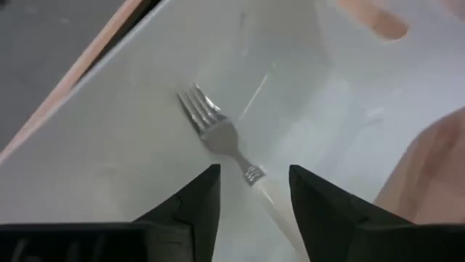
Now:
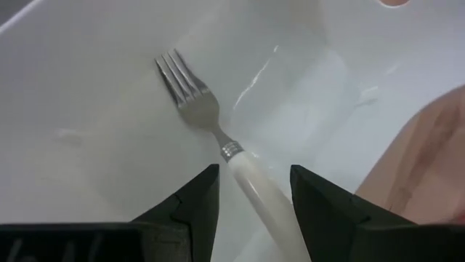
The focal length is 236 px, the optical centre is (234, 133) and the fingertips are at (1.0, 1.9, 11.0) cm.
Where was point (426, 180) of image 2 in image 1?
[432, 189]
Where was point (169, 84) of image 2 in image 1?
[192, 117]
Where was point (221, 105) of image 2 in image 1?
[239, 132]
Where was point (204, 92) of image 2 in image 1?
[223, 122]
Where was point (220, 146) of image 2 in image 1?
[243, 172]
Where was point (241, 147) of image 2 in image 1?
[263, 172]
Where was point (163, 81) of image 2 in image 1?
[186, 114]
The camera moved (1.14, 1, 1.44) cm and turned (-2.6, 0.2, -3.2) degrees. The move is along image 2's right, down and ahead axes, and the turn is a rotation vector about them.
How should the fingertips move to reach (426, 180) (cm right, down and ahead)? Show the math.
Same point in image 1: (432, 189)
Lens distortion: small
Without the rotation = (432, 189) rotated by (2.6, -0.2, 3.2) degrees = (425, 188)
Parallax in y = 188 - 180 = 8 px, too small to triangulate
Depth by eye ≈ 17.1 cm
Right of the camera ≈ 14.1 cm
Down from the camera ≈ 3.5 cm
From the fingertips = (right, down, depth) - fingertips = (14.1, 3.5, 17.1) - (1.0, 1.9, 11.0) = (13.1, 1.6, 6.1) cm
Would the fingertips close on that exact spot? no
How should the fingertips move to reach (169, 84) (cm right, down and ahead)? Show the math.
Same point in image 1: (192, 117)
Lens distortion: small
Without the rotation = (192, 117) rotated by (2.6, -0.2, 3.2) degrees = (192, 104)
Parallax in x = 192 - 169 = 23 px
Pixels from centre = 192 - 234 = -42 px
Depth = (focal length × move right - pixels from centre × move ahead) / parallax = (236 × 1.14 - (-42) × 1.44) / 23 = (269.04 - (-60.48)) / 23 = 329.52 / 23 = 14.3 cm
Right of the camera = (x - centre x) × depth / focal length = (169 - 234) × 14.3 / 236 = -3.9 cm
Down from the camera = (y - centre y) × depth / focal length = (84 - 133) × 14.3 / 236 = -3.0 cm
From the fingertips = (right, down, depth) - fingertips = (-3.9, -3.0, 14.3) - (1.0, 1.9, 11.0) = (-4.9, -4.9, 3.3) cm
Would the fingertips close on that exact spot? no
